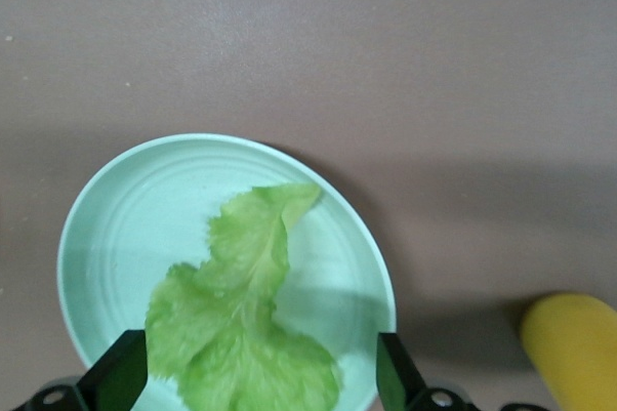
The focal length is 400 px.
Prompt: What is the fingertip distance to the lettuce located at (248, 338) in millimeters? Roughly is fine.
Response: 75 mm

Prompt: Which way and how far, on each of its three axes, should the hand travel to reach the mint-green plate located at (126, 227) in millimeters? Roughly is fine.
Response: left 89 mm; up 32 mm; forward 83 mm

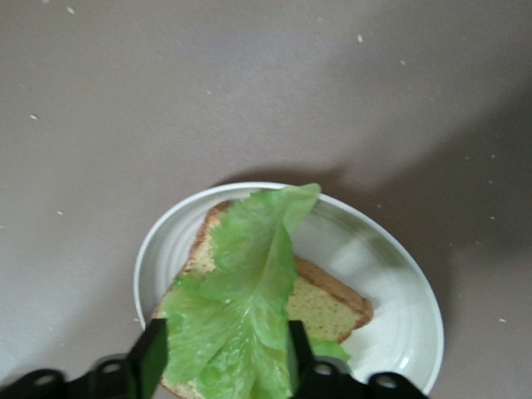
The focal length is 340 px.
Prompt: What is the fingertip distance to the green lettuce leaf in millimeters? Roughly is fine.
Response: 33 mm

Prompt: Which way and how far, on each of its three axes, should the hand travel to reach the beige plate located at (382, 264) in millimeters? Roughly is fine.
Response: right 86 mm; up 27 mm; forward 33 mm

